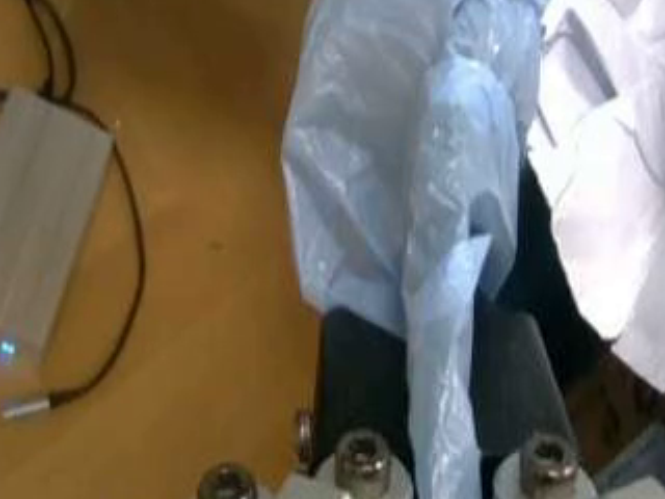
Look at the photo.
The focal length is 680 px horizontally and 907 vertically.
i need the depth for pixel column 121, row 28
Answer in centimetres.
105.2
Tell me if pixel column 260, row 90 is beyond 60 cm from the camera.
yes
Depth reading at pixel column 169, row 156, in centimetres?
100.2
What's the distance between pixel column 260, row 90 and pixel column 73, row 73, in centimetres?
28.7
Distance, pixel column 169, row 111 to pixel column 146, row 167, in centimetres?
8.8
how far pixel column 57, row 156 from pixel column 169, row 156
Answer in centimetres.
16.7
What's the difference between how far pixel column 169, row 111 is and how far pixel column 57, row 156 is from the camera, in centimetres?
15.0
